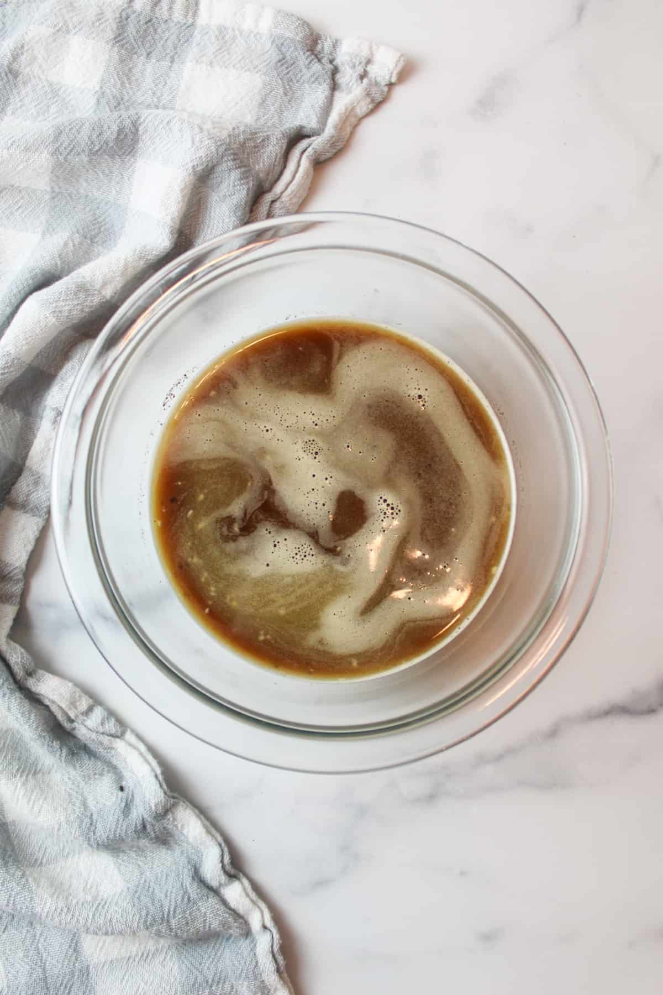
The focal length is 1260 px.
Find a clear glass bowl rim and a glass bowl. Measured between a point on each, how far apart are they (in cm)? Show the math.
Clear glass bowl rim: at (489, 694), depth ≈ 49.9 cm
Glass bowl: at (362, 293), depth ≈ 51.6 cm
Gap across the image ≈ 16.9 cm
Depth gap = 51.6 - 49.9 = 1.7 cm
Total distance = √(gap across the image² + depth gap²) = √(16.9² + 1.7²) = 17.0 cm
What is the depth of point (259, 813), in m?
0.53
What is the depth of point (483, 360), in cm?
51.2
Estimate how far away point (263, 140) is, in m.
0.52
